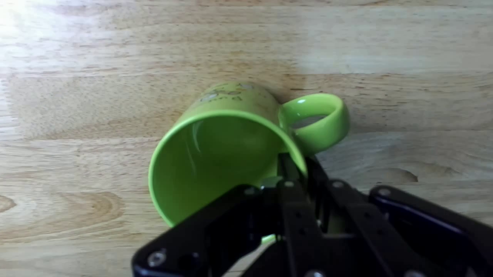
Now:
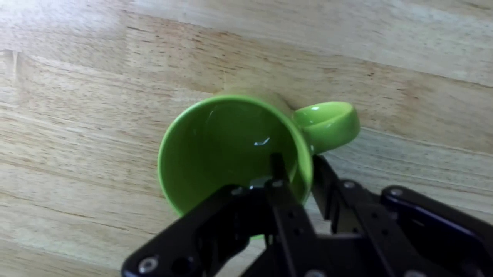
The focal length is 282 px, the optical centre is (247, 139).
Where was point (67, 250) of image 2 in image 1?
out of view
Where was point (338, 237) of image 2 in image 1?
on the gripper
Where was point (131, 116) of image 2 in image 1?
hidden
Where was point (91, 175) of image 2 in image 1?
hidden
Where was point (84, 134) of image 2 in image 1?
hidden
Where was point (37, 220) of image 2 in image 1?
out of view
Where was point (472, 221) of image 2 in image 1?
on the gripper
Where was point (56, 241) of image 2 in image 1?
out of view
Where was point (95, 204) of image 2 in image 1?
hidden
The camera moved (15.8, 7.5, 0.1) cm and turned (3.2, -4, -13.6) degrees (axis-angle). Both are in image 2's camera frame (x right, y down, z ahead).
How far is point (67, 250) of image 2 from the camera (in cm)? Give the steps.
Same point in image 1: out of view, so can't triangulate
Depth ≈ 29.9 cm
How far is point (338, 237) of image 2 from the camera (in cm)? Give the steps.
Same point in image 1: it moves with the camera, so can't triangulate
Depth ≈ 9.6 cm
